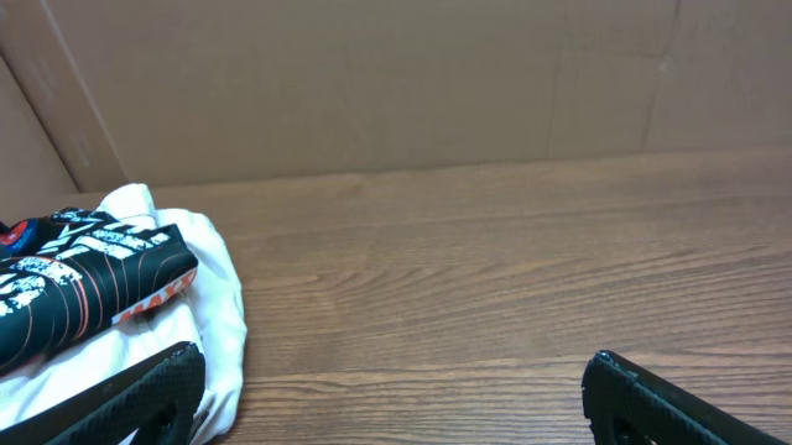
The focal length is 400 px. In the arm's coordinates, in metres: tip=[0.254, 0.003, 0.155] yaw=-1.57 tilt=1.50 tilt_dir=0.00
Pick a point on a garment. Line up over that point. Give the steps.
Garment: pixel (220, 328)
Going straight down, the gripper lands: below the image
Gap right in the image ≈ -0.144 m
Gap up in the image ≈ 0.160 m
Image right, in the arm's axes = (cos(yaw), sin(yaw)) = (cos(-1.57), sin(-1.57)) = (0.001, -1.000)
Image up, in the arm's axes = (-sin(yaw), cos(yaw)) = (1.000, 0.001)
Move = gap right * image right + gap up * image up = -0.144 * (0.001, -1.000) + 0.160 * (1.000, 0.001) = (0.160, 0.144) m
Goal = tip + move = (0.254, 0.003) + (0.160, 0.144) = (0.414, 0.147) m
Length of the move = sqrt(0.160^2 + 0.144^2) = 0.215 m
Lined up before the move (within 0.02 m)? 0.215 >= 0.02, so no
